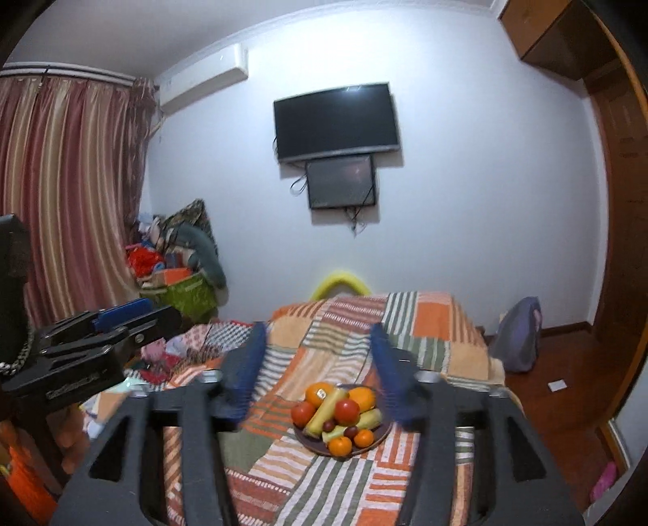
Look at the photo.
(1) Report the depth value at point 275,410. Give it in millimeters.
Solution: About 479 millimeters.
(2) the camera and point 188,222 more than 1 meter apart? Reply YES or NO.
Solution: YES
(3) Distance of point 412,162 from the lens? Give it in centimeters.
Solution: Roughly 129.3 centimeters.
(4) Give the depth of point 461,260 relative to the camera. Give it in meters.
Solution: Around 1.352 meters.
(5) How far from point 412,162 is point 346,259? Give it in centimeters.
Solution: Around 73.0 centimeters, point to point.
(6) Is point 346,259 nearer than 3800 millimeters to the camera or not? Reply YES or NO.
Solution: YES
